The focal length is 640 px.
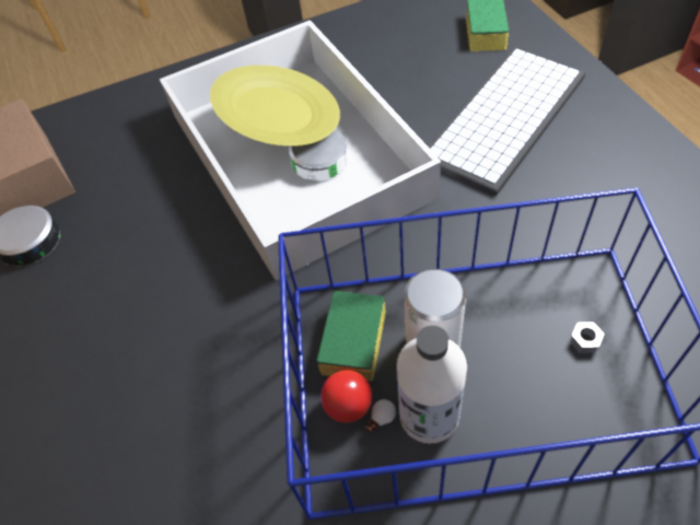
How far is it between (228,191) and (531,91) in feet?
1.639

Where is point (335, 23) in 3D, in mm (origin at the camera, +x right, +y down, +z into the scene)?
(-26, -436, 1168)

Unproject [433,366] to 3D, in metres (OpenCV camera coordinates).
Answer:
(0.078, 0.097, 0.591)

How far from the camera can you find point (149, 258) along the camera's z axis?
0.891 metres

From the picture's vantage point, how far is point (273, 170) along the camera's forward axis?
964 millimetres

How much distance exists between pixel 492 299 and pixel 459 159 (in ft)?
0.763

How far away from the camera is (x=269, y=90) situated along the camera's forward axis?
0.994 m

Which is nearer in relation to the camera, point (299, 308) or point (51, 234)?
point (299, 308)

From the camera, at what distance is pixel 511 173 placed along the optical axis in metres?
0.912

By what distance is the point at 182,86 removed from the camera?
1016 millimetres

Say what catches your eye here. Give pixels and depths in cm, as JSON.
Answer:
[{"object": "box", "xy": [7, 161], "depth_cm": 91.5}, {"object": "nut", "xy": [590, 331], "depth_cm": 75.9}, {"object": "can", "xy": [321, 158], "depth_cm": 92.2}, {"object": "plate", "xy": [275, 105], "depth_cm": 97.3}]

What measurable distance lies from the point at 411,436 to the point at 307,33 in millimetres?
685

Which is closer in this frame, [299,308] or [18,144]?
[299,308]

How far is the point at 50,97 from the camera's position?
2.573 metres

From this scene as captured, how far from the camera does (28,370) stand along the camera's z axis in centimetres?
80.7

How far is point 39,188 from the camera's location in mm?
939

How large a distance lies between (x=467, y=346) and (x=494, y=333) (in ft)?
0.128

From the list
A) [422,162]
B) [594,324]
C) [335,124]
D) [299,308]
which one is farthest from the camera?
[335,124]
